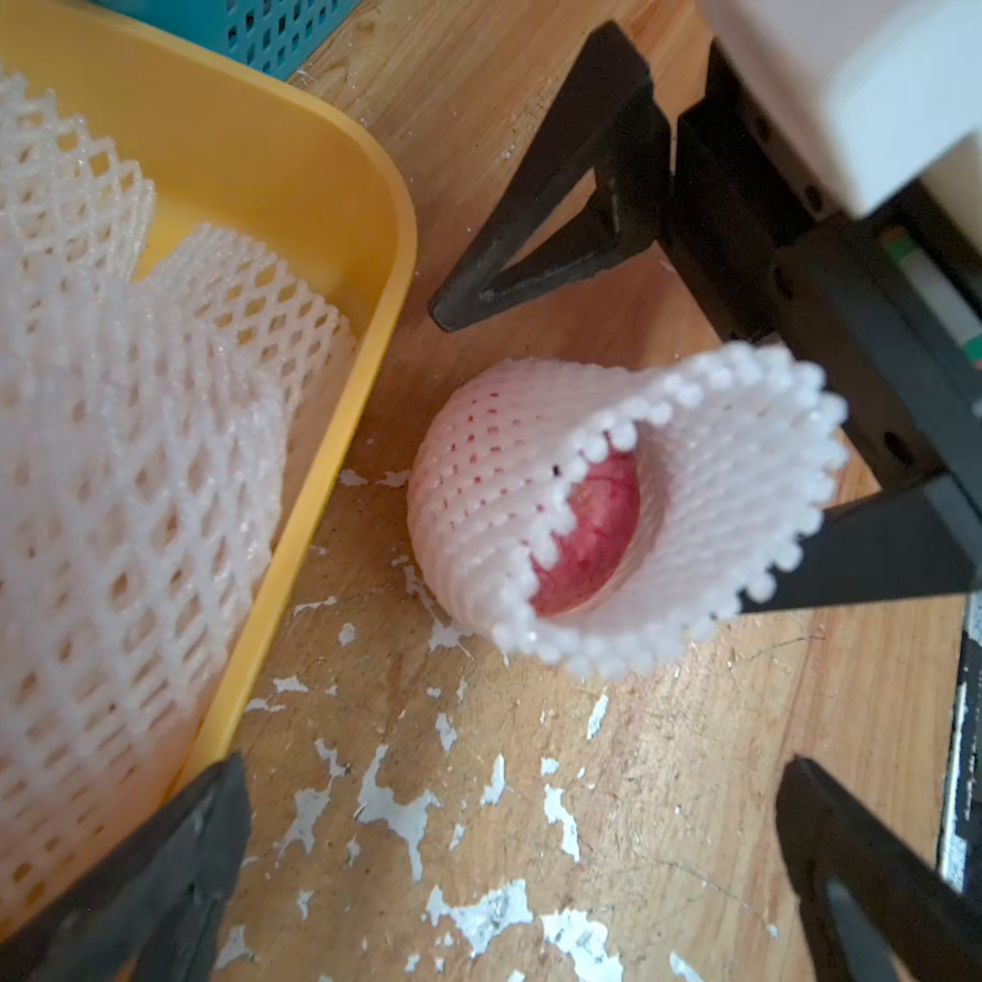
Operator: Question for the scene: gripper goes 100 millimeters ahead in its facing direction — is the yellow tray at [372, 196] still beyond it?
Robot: Yes.
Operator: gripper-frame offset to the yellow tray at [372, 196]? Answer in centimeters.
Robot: In the end effector's own frame, reaching the yellow tray at [372, 196] takes a move of 4.4 centimeters to the left, 8.3 centimeters up and 12.7 centimeters forward.
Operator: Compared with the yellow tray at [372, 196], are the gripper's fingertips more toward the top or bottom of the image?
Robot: The gripper's fingertips are nearer the bottom of the image than the yellow tray at [372, 196].
